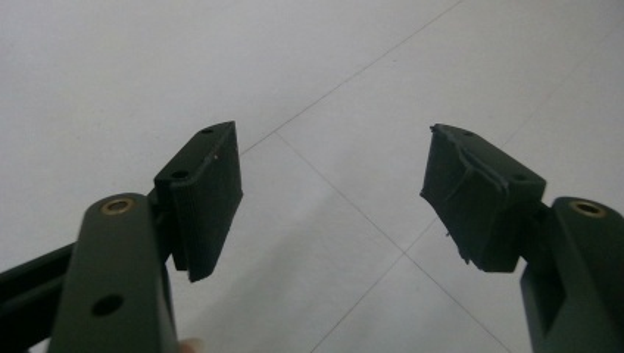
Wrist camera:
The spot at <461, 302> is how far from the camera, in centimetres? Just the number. 13.6
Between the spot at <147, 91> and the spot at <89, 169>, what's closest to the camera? spot at <89, 169>
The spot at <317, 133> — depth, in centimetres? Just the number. 17.6
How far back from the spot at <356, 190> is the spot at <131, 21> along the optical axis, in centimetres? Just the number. 6.0
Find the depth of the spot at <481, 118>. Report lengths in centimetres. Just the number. 18.4
